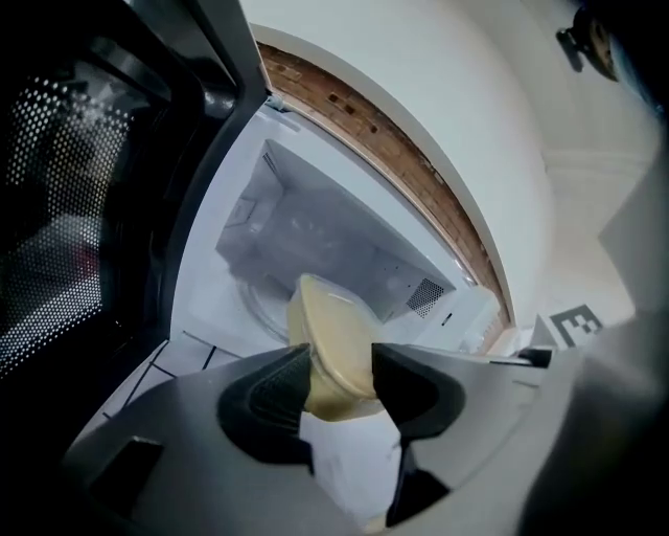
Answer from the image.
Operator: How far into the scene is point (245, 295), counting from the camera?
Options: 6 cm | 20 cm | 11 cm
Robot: 20 cm
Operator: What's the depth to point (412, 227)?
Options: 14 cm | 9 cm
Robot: 14 cm
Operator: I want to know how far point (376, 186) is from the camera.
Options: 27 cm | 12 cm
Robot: 12 cm
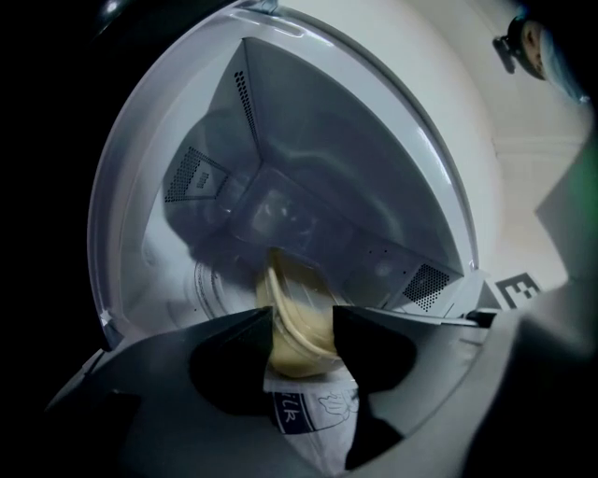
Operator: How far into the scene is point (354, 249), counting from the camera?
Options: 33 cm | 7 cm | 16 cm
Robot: 33 cm
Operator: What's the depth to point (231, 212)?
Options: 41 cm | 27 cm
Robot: 27 cm
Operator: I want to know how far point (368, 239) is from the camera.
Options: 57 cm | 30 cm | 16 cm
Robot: 30 cm
